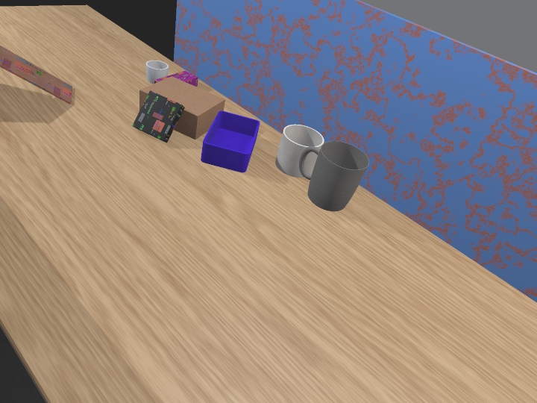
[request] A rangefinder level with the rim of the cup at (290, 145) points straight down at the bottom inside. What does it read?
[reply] 6.9 cm
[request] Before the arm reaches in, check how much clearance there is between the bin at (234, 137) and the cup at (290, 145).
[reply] 4.9 cm
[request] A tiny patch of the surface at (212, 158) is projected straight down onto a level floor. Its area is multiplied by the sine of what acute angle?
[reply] 0 degrees
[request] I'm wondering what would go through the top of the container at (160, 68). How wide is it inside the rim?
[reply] 4.5 cm
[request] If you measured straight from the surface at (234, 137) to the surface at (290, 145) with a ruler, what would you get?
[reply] 14.8 cm
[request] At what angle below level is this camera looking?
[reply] 39 degrees
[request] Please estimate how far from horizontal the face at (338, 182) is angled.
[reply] 89 degrees
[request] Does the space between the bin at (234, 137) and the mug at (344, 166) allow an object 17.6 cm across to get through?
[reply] no
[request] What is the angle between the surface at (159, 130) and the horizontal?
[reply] 48 degrees
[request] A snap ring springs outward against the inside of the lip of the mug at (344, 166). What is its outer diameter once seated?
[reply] 8.4 cm
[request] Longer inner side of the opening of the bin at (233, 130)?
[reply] 13.0 cm
